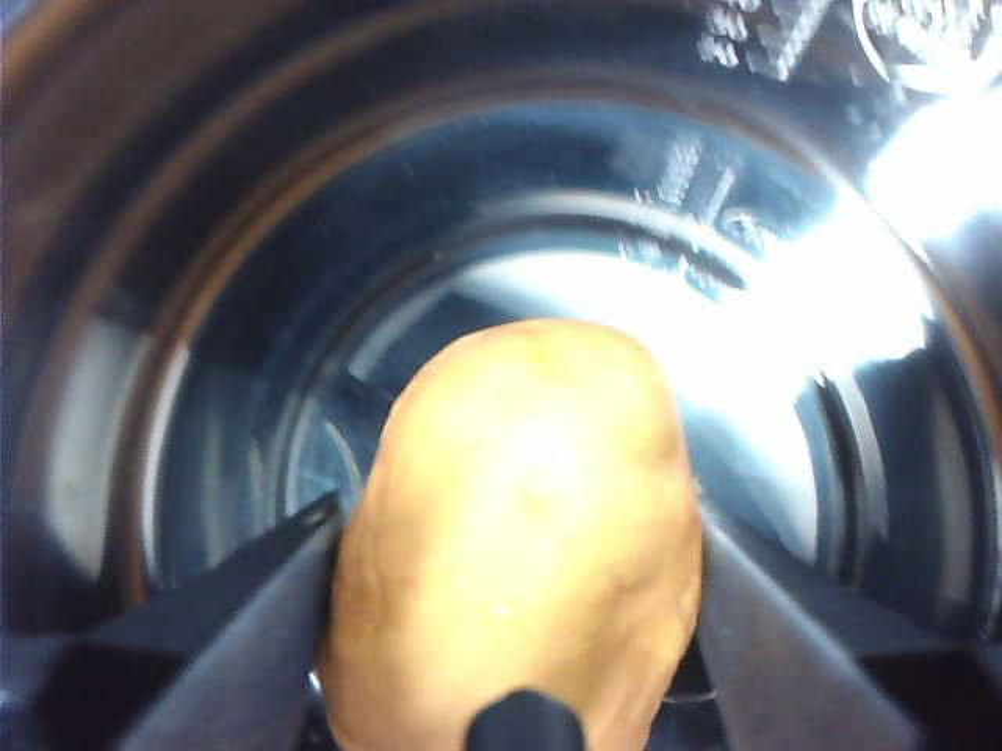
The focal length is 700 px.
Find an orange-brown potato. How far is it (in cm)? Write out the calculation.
Position in the image: (519, 407)
Edge pixels: (511, 324), (511, 693)
Apparent span = 693 − 324 = 369 px
Real span ≈ 5.4 cm
Distance from the camera = focal length × real span ÷ apparent span = 700 × 5.4 ÷ 369 = 10.2 cm
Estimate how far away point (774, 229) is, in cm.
15.8
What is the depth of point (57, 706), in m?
0.063
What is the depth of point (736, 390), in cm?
16.8
